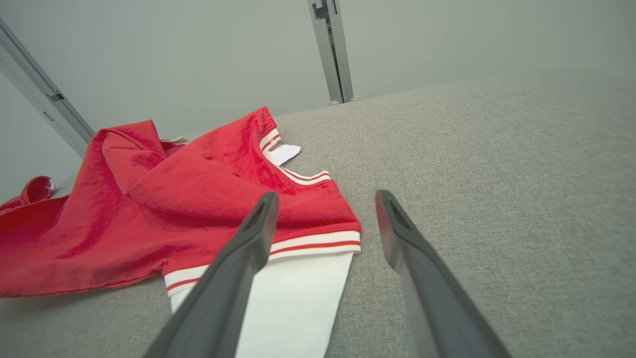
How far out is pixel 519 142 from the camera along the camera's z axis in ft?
0.775

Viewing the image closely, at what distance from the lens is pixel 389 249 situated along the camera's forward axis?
0.284ft

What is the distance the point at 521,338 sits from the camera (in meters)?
0.128

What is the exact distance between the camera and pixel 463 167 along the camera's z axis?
0.228 meters

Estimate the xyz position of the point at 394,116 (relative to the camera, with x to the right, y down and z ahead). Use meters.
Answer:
(0.105, -0.084, 0.334)

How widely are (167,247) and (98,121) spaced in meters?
1.037

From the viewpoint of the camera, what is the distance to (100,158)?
0.301 m

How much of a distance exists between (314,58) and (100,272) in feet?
2.246

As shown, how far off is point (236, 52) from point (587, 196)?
79.8cm

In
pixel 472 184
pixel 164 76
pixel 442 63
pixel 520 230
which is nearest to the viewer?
pixel 520 230

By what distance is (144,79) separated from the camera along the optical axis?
2.608ft

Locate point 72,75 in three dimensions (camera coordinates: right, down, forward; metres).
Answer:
(-0.844, -0.354, 0.804)

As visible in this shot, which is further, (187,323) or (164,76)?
(164,76)

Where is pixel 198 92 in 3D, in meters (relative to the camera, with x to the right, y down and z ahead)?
(-0.393, -0.283, 0.808)

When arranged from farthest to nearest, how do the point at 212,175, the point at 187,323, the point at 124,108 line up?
the point at 124,108, the point at 212,175, the point at 187,323

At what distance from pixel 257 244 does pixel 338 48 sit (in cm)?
72.4

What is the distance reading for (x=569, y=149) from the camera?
0.215 metres

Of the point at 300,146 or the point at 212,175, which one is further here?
the point at 300,146

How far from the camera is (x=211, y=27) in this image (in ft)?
2.238

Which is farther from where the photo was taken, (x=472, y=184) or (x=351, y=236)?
(x=472, y=184)

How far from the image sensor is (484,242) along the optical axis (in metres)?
0.171

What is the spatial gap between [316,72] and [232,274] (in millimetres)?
751

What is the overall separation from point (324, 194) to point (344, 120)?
178 mm
